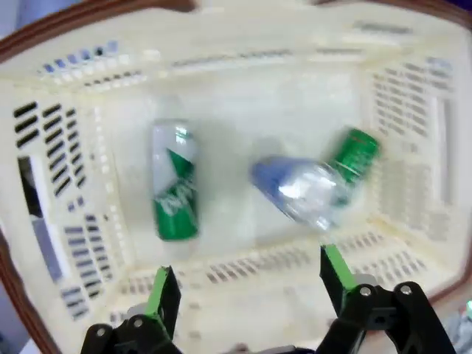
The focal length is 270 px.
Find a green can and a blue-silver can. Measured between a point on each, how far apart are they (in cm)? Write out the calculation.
Green can: pixel (352, 158), depth ≈ 29.4 cm
Blue-silver can: pixel (304, 187), depth ≈ 20.4 cm
Difference across the image ≈ 9.0 cm
Depth difference = 29.4 - 20.4 = 9.0 cm
Distance = √(difference across the image² + depth difference²) = √(9.0² + 9.0²) = 12.7 cm
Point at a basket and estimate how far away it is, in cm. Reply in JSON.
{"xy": [284, 73], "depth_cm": 31.1}
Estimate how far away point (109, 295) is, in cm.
25.3
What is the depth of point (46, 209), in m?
0.179
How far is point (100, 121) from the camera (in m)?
0.295
